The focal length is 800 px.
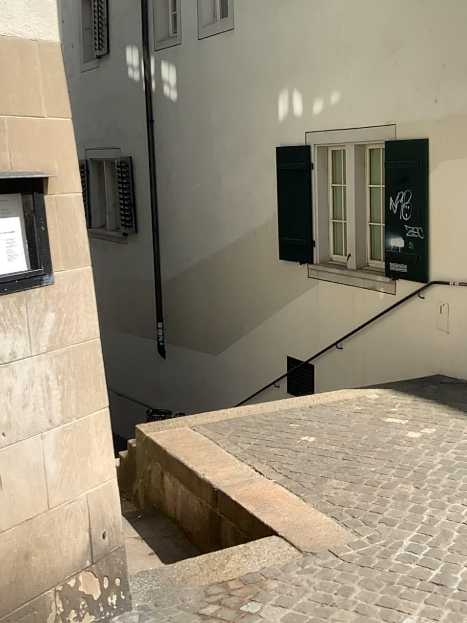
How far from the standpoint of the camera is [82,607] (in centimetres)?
334

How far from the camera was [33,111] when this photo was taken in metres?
3.09

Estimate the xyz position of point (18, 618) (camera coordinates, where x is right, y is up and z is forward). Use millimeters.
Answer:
(-797, -1136, 3148)

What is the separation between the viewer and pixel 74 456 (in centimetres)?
332

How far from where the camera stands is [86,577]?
3370mm

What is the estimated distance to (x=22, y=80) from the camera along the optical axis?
303 cm

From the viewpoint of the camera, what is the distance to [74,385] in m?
3.30

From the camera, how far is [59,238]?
10.6 feet

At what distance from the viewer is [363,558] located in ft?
12.9

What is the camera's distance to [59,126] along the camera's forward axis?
3.20 meters
